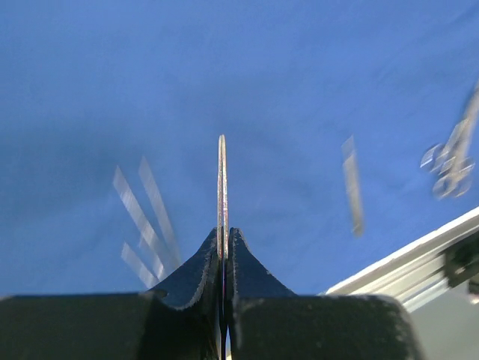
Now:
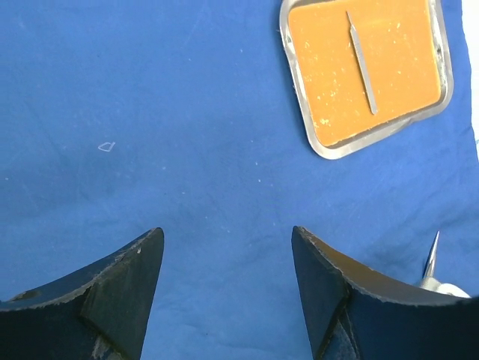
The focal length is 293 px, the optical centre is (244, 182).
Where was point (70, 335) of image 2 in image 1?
on the gripper
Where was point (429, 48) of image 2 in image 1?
out of view
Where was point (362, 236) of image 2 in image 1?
[405, 23]
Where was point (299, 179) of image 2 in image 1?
out of view
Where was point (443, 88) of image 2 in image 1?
out of view
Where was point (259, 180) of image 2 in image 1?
out of view
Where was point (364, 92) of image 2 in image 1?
out of view
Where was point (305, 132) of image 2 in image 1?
out of view
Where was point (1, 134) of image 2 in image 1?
out of view
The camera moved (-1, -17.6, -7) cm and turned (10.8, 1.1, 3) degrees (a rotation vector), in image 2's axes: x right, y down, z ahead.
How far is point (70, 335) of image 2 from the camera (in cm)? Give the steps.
Same point in image 1: it moves with the camera, so can't triangulate
Depth ≈ 6.7 cm
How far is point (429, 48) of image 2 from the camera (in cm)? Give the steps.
Same point in image 1: out of view, so can't triangulate
Depth ≈ 39.7 cm
